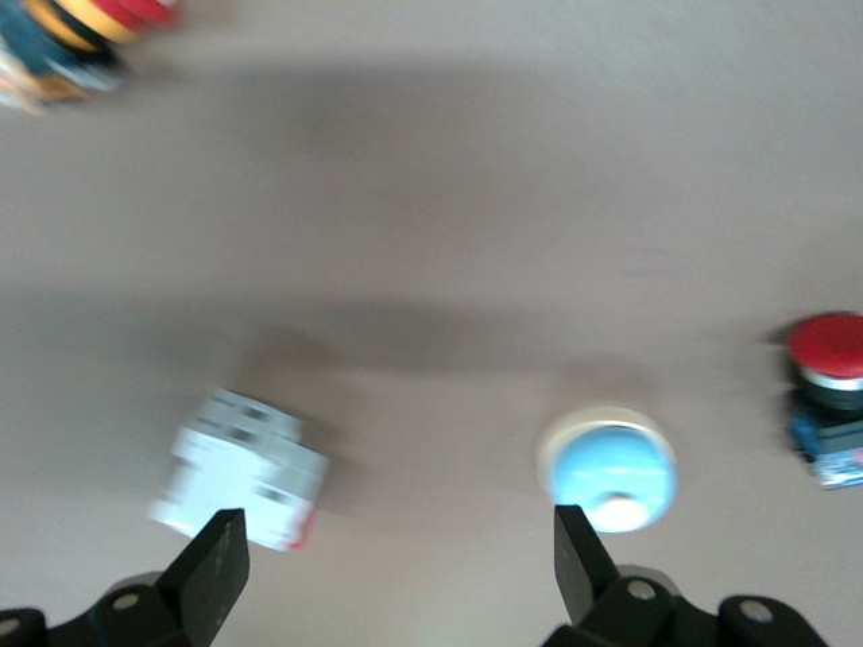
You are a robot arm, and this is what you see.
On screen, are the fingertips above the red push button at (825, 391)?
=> No.
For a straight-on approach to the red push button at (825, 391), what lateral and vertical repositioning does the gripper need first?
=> Right 18.2 cm, then up 2.4 cm.
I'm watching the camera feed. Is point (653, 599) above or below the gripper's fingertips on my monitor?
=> Below.
